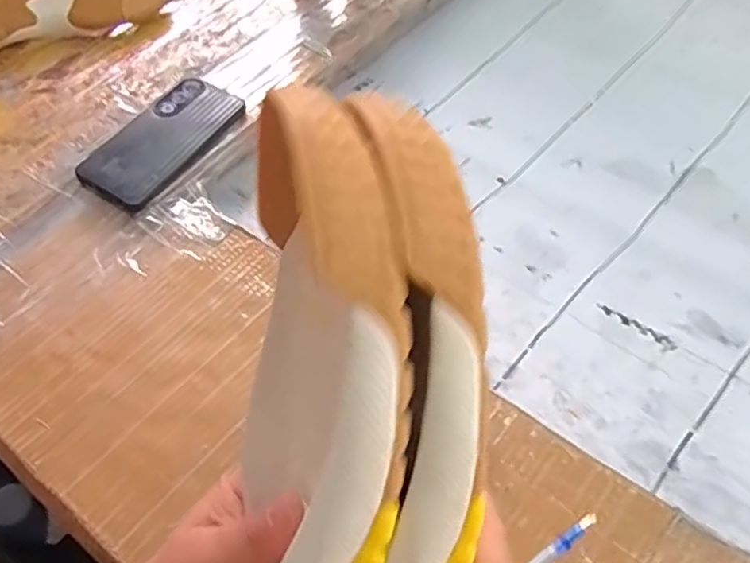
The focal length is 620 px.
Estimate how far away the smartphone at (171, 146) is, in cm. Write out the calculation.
Edges: (100, 197), (222, 89)
Physical span across the view ~ 15.3 cm
Span in pixels = sqrt((222 - 100)**2 + (197 - 89)**2) = 163 px
Distance from the camera = focal length * physical span / span in pixels = 620 * 15.3 / 163 = 58.2 cm
